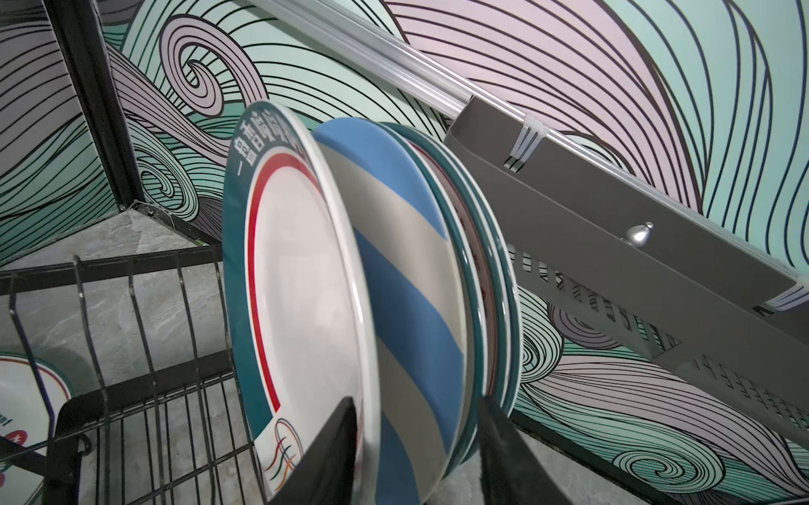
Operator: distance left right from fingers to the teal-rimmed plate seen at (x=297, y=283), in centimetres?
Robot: 6.8 cm to the left.
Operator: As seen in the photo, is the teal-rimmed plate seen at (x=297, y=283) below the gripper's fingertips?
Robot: No.
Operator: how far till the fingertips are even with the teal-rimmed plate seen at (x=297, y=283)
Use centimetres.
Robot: 7.9 cm.
